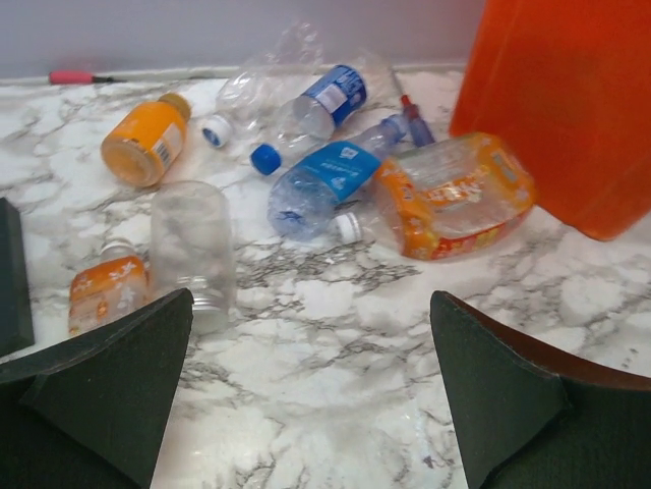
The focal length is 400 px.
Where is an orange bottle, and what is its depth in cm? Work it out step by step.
Pixel: (140, 148)
Endpoints: (128, 115), (173, 160)
Apparent size = √((173 - 128)² + (160 - 115)²) = 64 px
Real size ≈ 6.3 cm
Distance from the camera = focal length · real size / apparent size = 400 · 6.3 / 64 = 39.4 cm
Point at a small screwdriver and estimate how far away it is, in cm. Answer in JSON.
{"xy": [419, 129], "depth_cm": 48.8}
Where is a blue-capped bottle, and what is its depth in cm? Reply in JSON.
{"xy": [306, 196], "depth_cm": 39.7}
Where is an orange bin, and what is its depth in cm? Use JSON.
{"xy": [556, 82], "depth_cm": 35.8}
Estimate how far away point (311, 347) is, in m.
0.355
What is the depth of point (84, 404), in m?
0.084
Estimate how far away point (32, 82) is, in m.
0.531
